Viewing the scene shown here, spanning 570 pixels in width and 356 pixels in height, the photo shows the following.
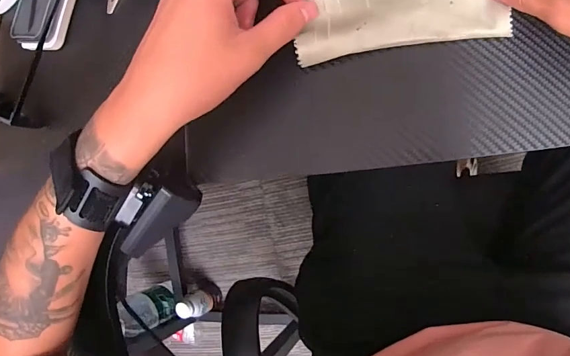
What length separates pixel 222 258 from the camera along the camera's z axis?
1151 millimetres

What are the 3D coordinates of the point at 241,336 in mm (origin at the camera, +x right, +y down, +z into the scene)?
(-57, 177, 445)

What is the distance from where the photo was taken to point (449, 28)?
0.732 feet

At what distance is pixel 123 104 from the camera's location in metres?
0.219

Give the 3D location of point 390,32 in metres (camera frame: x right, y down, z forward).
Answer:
(0.061, -0.088, 0.234)

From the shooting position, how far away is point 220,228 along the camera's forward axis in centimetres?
115.4

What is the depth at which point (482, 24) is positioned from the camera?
21.3 cm

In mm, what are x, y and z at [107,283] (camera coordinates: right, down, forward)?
(-154, 89, 320)

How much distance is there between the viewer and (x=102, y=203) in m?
0.234

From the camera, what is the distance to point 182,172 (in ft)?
0.943

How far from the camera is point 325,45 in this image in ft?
0.799

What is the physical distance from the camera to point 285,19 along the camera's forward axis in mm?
235
